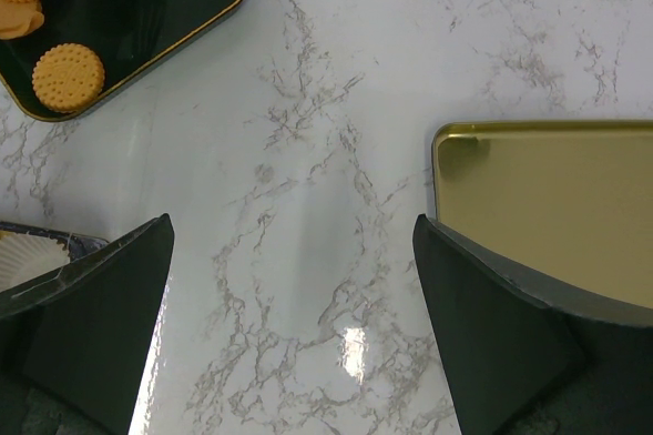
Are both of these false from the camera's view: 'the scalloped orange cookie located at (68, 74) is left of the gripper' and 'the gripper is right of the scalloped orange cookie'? No
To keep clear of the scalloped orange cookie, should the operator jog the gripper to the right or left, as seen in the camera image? Right
